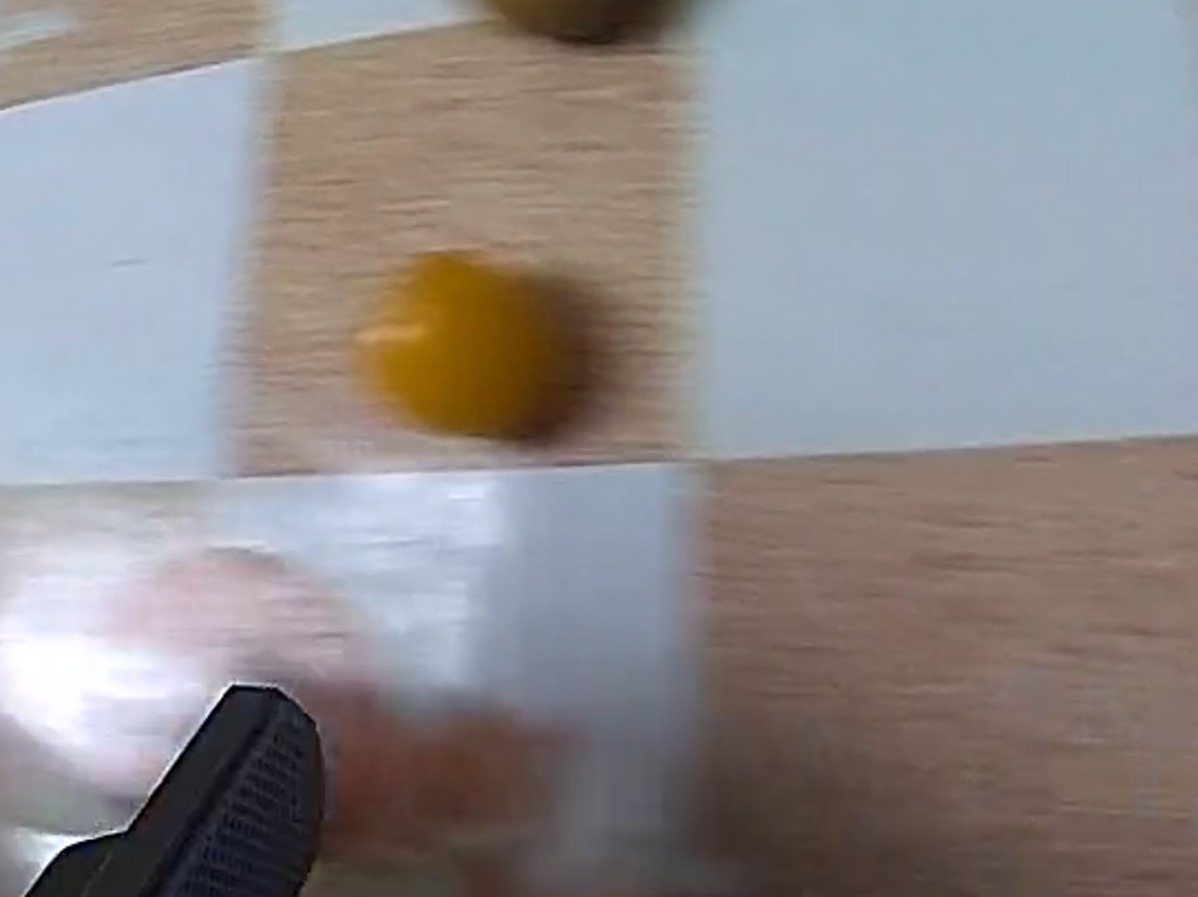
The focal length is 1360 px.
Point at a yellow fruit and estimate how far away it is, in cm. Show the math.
Pixel: (467, 345)
Endpoints: (369, 316), (575, 382)
Apparent span = sqrt((575 - 369)**2 + (382 - 316)**2) = 216 px
Real span ~ 2.6 cm
Depth = focal length * real span / apparent span = 1360 * 2.6 / 216 = 16.4 cm
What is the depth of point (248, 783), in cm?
9.9
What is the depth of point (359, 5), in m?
0.189
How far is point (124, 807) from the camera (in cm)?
16.6
